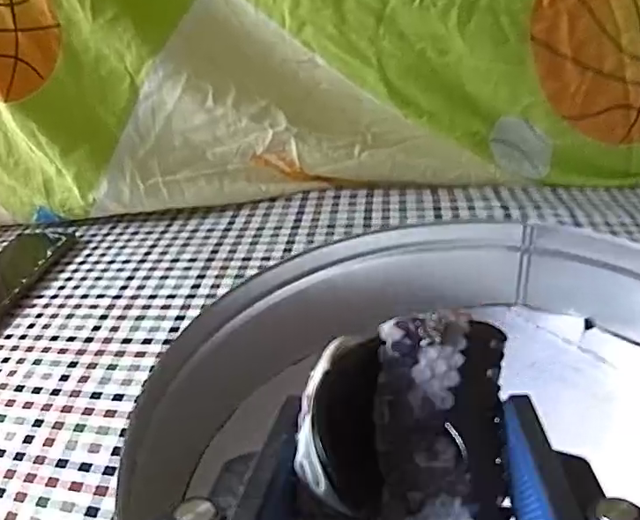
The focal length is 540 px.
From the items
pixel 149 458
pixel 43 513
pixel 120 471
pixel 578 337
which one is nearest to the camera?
pixel 120 471

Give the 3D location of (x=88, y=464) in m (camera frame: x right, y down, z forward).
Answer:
(-0.114, 0.095, 0.228)

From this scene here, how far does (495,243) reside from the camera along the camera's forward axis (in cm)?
26.8

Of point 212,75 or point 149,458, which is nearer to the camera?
point 149,458

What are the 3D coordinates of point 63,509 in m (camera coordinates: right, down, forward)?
(-0.119, 0.109, 0.205)

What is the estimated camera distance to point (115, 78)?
402 millimetres

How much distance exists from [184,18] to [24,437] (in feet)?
1.039

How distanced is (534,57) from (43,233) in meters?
0.441

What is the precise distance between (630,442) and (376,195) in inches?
12.12

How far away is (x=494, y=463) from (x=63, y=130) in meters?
0.423

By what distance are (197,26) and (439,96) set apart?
0.203 metres

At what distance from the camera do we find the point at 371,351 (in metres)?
0.118

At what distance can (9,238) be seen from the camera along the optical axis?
0.463 m

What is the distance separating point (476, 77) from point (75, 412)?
14.42 inches

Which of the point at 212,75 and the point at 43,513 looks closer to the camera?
the point at 43,513

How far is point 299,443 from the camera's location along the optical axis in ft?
0.331

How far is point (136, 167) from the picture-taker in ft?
1.421

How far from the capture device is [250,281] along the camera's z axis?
23.3 centimetres

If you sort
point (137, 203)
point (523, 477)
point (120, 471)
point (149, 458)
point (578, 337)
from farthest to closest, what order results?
point (137, 203) → point (578, 337) → point (149, 458) → point (120, 471) → point (523, 477)

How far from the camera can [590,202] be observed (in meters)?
0.431

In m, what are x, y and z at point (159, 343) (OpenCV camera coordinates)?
(-0.097, 0.049, 0.310)

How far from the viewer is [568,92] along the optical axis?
393 mm

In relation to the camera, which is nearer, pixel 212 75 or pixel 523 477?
pixel 523 477
